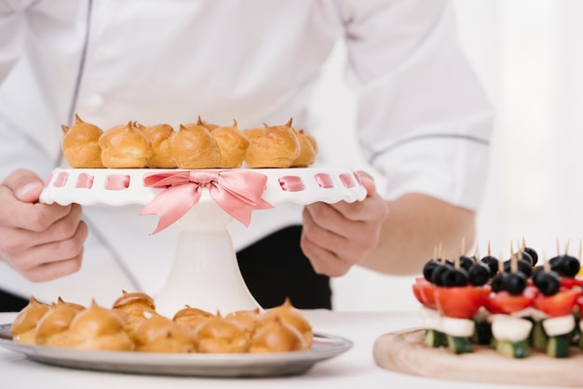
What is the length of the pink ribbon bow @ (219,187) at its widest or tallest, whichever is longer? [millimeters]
about 103 mm
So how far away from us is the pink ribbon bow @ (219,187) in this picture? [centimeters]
about 122.1 cm
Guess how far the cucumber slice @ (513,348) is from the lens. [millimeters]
about 1110 mm
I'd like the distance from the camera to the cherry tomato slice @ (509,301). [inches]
about 43.9 in
